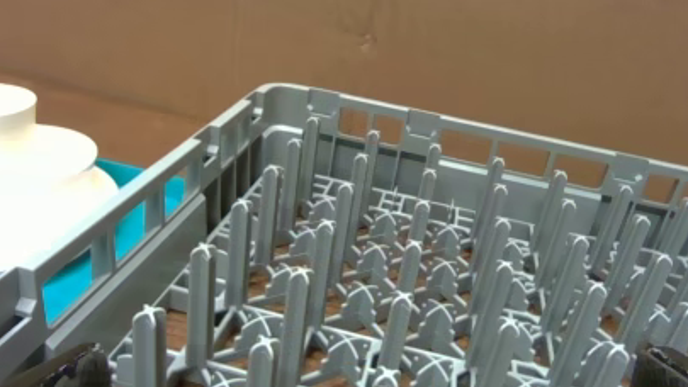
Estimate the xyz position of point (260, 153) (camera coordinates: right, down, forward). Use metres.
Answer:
(-0.074, -0.036, 0.502)

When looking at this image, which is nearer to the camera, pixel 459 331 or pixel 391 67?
pixel 459 331

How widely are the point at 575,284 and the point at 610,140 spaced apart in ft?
0.802

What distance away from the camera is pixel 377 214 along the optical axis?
0.489m

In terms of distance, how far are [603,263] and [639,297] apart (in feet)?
0.383

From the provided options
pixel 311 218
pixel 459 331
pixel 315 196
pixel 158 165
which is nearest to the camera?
pixel 158 165

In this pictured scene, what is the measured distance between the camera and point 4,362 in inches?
9.20

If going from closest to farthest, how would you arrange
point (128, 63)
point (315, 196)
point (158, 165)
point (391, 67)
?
1. point (158, 165)
2. point (315, 196)
3. point (391, 67)
4. point (128, 63)

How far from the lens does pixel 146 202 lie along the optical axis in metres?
0.330

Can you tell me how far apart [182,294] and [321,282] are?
95 millimetres

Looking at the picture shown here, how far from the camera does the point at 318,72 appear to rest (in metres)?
0.603

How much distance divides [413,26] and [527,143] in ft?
0.573

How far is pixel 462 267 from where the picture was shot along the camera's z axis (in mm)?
442

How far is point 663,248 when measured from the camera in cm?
46.5

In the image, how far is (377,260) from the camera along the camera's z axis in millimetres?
414

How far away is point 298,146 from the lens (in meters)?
0.476

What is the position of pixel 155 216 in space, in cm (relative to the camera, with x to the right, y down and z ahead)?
(-11.3, 1.4, 34.0)

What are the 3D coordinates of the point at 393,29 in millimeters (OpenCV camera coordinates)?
(51, -169, 562)

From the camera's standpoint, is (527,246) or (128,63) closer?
(527,246)

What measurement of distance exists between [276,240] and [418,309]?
0.132 m

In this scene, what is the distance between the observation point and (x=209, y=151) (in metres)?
0.399

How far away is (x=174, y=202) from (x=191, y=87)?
0.296 m
